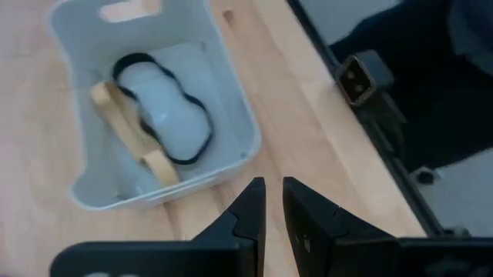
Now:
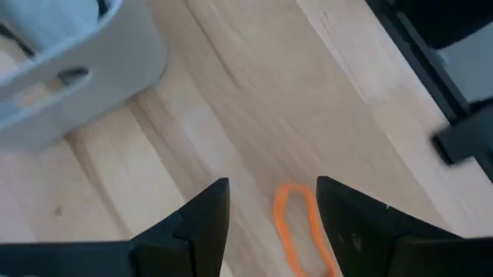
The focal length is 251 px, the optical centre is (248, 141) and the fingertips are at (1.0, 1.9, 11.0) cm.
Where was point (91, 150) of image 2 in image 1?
[180, 215]
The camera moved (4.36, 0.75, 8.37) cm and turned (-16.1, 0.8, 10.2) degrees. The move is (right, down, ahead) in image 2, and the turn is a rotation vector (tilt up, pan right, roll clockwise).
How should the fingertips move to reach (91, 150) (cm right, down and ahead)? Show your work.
In image 1: (180, 215)
Lens distortion: small
With the camera's turn undone = (180, 215) rotated by (16.1, -0.8, -10.2) degrees = (187, 153)
Disparity in x = 187 - 91 = 96 px
Pixels from centre = 187 - 248 = -61 px
Depth = (focal length * move right - pixels from centre * move ahead) / disparity = (251 * 4.36 - (-61) * 8.37) / 96 = (1094.36 - (-510.57)) / 96 = 1604.93 / 96 = 16.7 cm
Right of the camera ≈ -10.6 cm
Down from the camera ≈ 0.6 cm
Offset = (right, down, depth) - fingertips = (-10.6, 0.6, 16.7) - (1.0, 1.9, 11.0) = (-11.6, -1.3, 5.7) cm
Between the fingers? no
